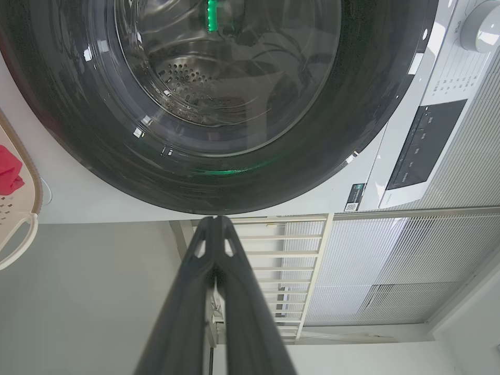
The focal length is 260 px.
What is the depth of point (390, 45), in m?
0.276
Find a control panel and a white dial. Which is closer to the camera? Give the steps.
Control panel: at (423, 146), depth ~ 36.5 cm
White dial: at (480, 23), depth ~ 27.9 cm
Depths: 27.9 < 36.5
Answer: white dial
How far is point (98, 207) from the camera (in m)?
0.475
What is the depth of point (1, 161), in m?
0.315
